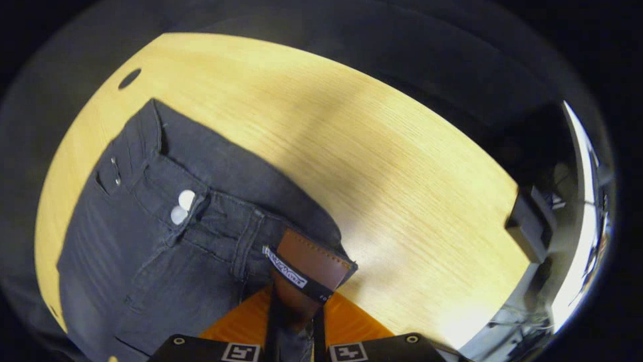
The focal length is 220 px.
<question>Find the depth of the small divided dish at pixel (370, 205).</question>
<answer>no small divided dish in this image</answer>
<question>Tell me the distance between the camera and the table at pixel (371, 154).</question>
<answer>16 cm</answer>
